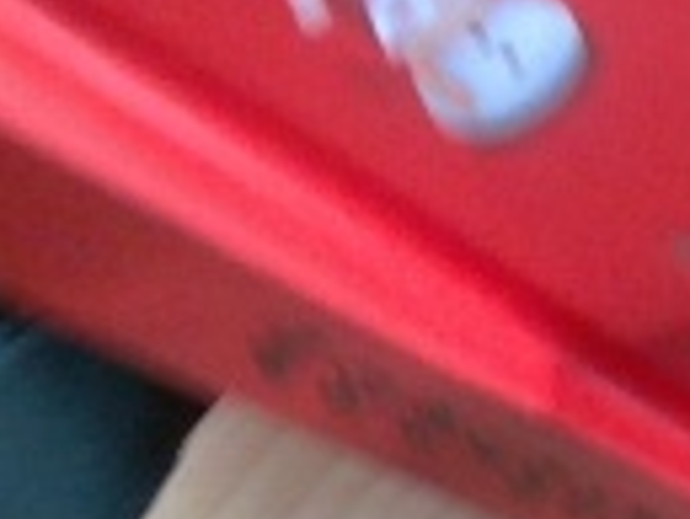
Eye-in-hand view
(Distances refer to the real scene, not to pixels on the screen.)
How far do you reckon the spot at (189, 275) is from the spot at (451, 8)? A rough figure will do.
The distance of the spot at (189, 275) from the spot at (451, 8) is about 1 inch.
Which has more distance from the camera: the spot at (270, 457) or the spot at (451, 8)?
Between the spot at (451, 8) and the spot at (270, 457), the object deeper in the scene is the spot at (270, 457).
How far into the scene is the spot at (553, 516), counting from the camera? A rough figure will do.
Relative to the camera, the spot at (553, 516) sits at a depth of 4 inches.
Straight-line distance, the spot at (553, 516) to the spot at (350, 40)? A rough figure will do.
distance from the spot at (553, 516) to the spot at (350, 40) is roughly 2 inches
What's the camera depth reading for the spot at (350, 40)? A rough figure will do.
Looking through the camera, the spot at (350, 40) is about 3 inches away.
what depth is the spot at (473, 222) at
A rough figure will do.
The spot at (473, 222) lies at roughly 3 inches from the camera.
How far is the spot at (270, 457) away from the spot at (473, 222)? A rough figure will do.
As the crow flies, the spot at (270, 457) to the spot at (473, 222) is 5 inches.
